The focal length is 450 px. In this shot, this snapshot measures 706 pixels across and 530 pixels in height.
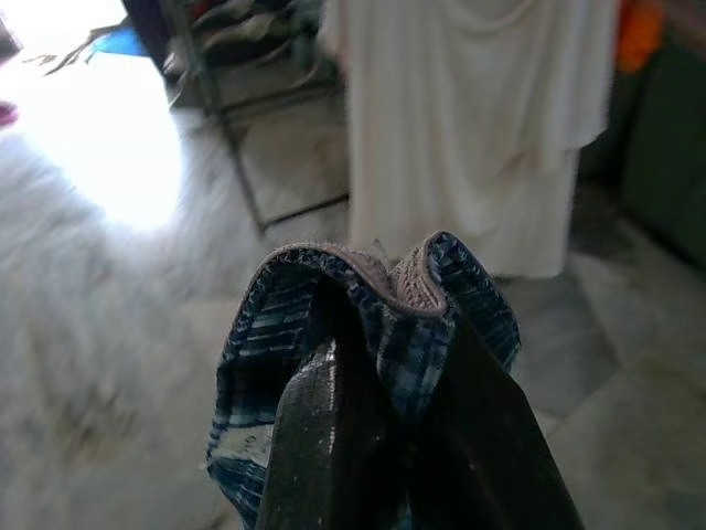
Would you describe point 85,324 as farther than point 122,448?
Yes

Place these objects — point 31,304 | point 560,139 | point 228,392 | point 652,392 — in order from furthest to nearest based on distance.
1. point 31,304
2. point 652,392
3. point 560,139
4. point 228,392

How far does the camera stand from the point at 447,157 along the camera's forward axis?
81.4cm

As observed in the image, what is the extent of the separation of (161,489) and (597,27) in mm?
982

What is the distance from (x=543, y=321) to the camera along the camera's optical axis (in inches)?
36.93

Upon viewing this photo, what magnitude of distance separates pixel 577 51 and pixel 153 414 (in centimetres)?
93.1

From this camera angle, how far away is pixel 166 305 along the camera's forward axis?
103.2cm

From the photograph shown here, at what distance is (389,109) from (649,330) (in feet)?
2.263

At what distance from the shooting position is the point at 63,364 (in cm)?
93.3

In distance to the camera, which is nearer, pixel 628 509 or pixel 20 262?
pixel 628 509

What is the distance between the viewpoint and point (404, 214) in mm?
913

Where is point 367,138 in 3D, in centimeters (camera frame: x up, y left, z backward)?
(22.6, -2.1, -81.0)

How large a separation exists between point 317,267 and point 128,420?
923 mm

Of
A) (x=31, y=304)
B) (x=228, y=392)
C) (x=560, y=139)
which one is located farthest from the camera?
(x=31, y=304)

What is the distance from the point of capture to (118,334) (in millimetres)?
979

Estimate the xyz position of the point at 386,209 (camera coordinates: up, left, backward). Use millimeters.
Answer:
(109, -60, -896)

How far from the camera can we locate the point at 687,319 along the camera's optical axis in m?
0.924

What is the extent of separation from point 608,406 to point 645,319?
226 mm

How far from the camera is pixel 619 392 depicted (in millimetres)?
842

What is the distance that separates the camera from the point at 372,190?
34.23 inches

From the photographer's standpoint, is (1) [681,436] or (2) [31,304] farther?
(2) [31,304]

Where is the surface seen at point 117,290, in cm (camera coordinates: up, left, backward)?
(-6.5, 57.4, -107.4)

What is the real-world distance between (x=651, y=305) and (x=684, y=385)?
7.05 inches
